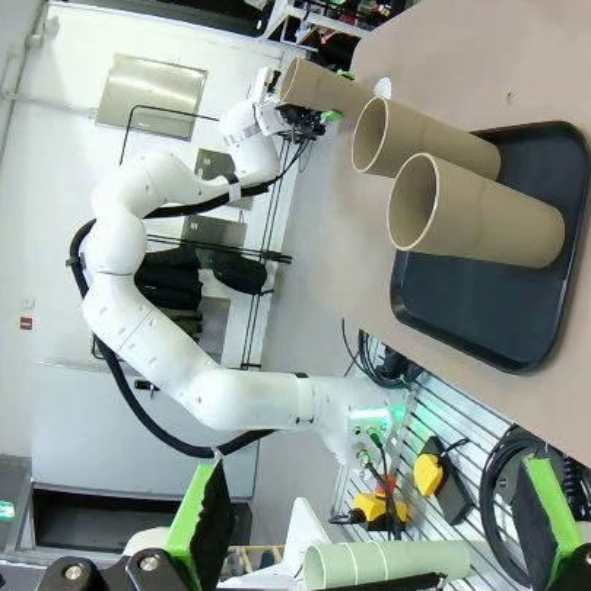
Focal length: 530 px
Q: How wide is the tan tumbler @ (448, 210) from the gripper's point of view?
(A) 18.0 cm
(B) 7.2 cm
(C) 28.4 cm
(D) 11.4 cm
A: B
